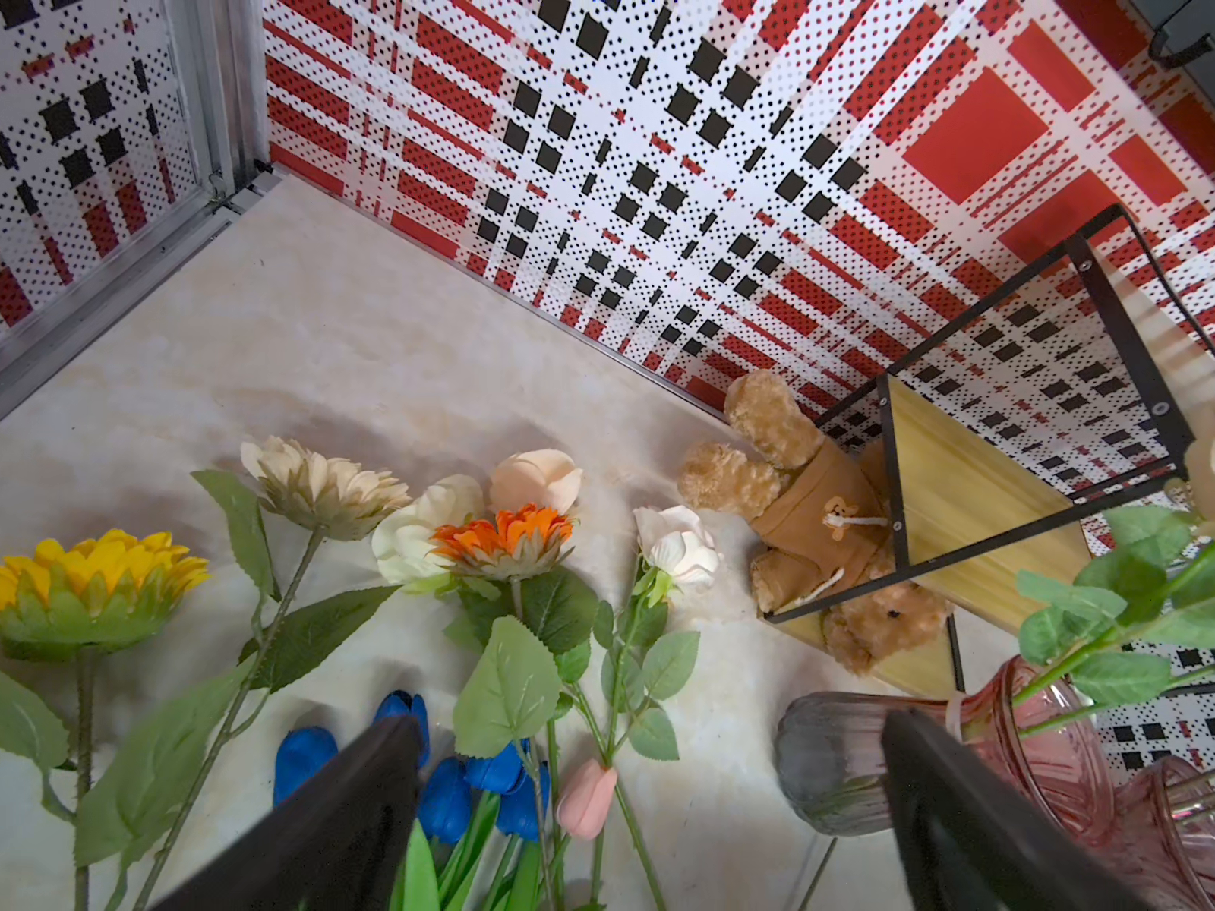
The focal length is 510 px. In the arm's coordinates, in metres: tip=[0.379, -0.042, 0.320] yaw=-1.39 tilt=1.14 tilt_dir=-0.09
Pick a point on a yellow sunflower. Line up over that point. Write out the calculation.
Yellow sunflower: pixel (81, 578)
Where the gripper would land: (404, 796)
Error right in the picture ≈ -0.174 m
Error up in the picture ≈ 0.079 m
Picture right, in the arm's axes = (cos(yaw), sin(yaw)) = (cos(-1.39), sin(-1.39)) = (0.180, -0.984)
Picture up, in the arm's axes = (-sin(yaw), cos(yaw)) = (0.984, 0.180)
Move = error right × picture right + error up × picture up = -0.174 × (0.180, -0.984) + 0.079 × (0.984, 0.180) = (0.046, 0.185) m
Goal = tip + move = (0.379, -0.042) + (0.046, 0.185) = (0.425, 0.143) m
Length of the move = √(0.046² + 0.185²) = 0.191 m
Lined up before moving (within 0.02 m)? 0.191 ≥ 0.02, so no
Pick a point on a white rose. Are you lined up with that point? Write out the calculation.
White rose: pixel (677, 548)
Where the gripper would land: (404, 796)
Error right in the picture ≈ 0.168 m
Error up in the picture ≈ 0.167 m
Picture right, in the arm's axes = (cos(yaw), sin(yaw)) = (cos(-1.39), sin(-1.39)) = (0.180, -0.984)
Picture up, in the arm's axes = (-sin(yaw), cos(yaw)) = (0.984, 0.180)
Move = error right × picture right + error up × picture up = 0.168 × (0.180, -0.984) + 0.167 × (0.984, 0.180) = (0.195, -0.135) m
Goal = tip + move = (0.379, -0.042) + (0.195, -0.135) = (0.574, -0.177) m
Length of the move = √(0.195² + (-0.135)²) = 0.237 m
Lined up (within 0.02 m)? 0.237 ≥ 0.02, so no
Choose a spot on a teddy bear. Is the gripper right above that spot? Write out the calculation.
Teddy bear: pixel (810, 521)
Where the gripper would land: (404, 796)
Error right in the picture ≈ 0.299 m
Error up in the picture ≈ 0.209 m
Picture right, in the arm's axes = (cos(yaw), sin(yaw)) = (cos(-1.39), sin(-1.39)) = (0.180, -0.984)
Picture up, in the arm's axes = (-sin(yaw), cos(yaw)) = (0.984, 0.180)
Move = error right × picture right + error up × picture up = 0.299 × (0.180, -0.984) + 0.209 × (0.984, 0.180) = (0.259, -0.257) m
Goal = tip + move = (0.379, -0.042) + (0.259, -0.257) = (0.638, -0.299) m
Length of the move = √(0.259² + (-0.257)²) = 0.365 m
Lined up (within 0.02 m)? 0.365 ≥ 0.02, so no
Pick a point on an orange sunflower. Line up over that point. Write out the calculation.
Orange sunflower: pixel (503, 540)
Where the gripper would land: (404, 796)
Error right in the picture ≈ 0.015 m
Error up in the picture ≈ 0.126 m
Picture right, in the arm's axes = (cos(yaw), sin(yaw)) = (cos(-1.39), sin(-1.39)) = (0.180, -0.984)
Picture up, in the arm's axes = (-sin(yaw), cos(yaw)) = (0.984, 0.180)
Move = error right × picture right + error up × picture up = 0.015 × (0.180, -0.984) + 0.126 × (0.984, 0.180) = (0.127, 0.008) m
Goal = tip + move = (0.379, -0.042) + (0.127, 0.008) = (0.506, -0.034) m
Length of the move = √(0.127² + 0.008²) = 0.127 m
Lined up before moving (within 0.02 m)? 0.127 ≥ 0.02, so no
